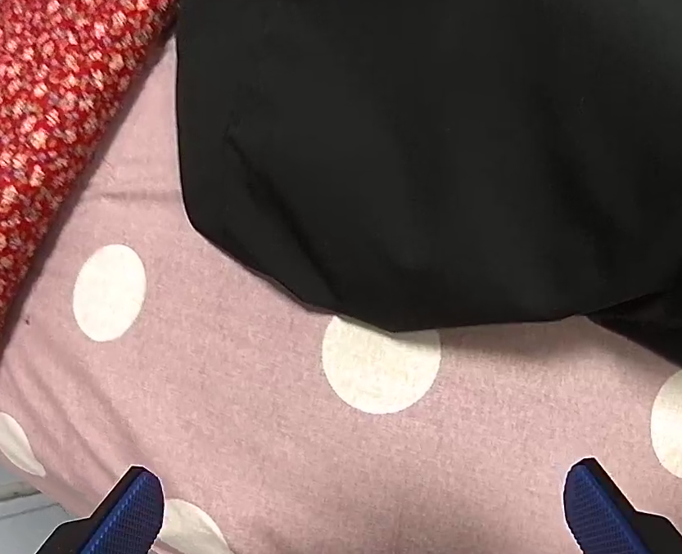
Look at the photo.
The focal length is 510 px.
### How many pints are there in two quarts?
Four pints.

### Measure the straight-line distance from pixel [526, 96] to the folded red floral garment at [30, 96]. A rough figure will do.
363 mm

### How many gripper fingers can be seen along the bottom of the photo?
There are two gripper fingers.

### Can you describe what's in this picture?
A black piece of fabric and a red floral one lie on a pink cloth with cream polka dots, with two blue-padded gripper fingers at the bottom.

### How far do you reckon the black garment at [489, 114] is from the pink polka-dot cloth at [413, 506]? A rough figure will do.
227 mm

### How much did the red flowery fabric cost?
The photo can't tell me that.

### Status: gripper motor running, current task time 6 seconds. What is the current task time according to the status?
The current task time is 6 seconds.

